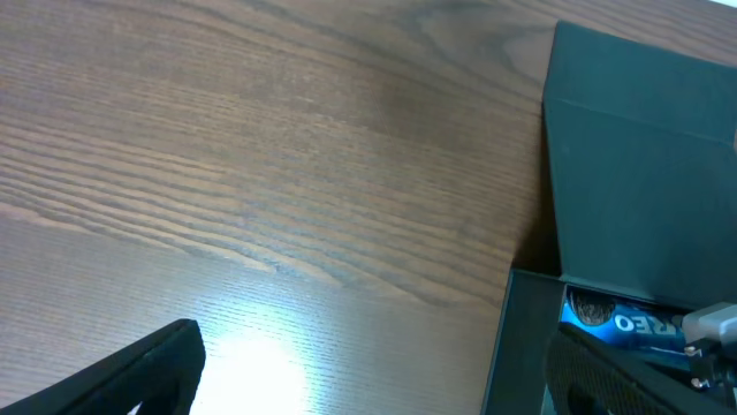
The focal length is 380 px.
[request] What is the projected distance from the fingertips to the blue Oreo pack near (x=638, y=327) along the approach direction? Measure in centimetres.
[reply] 16 centimetres
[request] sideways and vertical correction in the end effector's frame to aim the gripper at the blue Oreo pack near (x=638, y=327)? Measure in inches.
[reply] Right 9 inches and down 6 inches
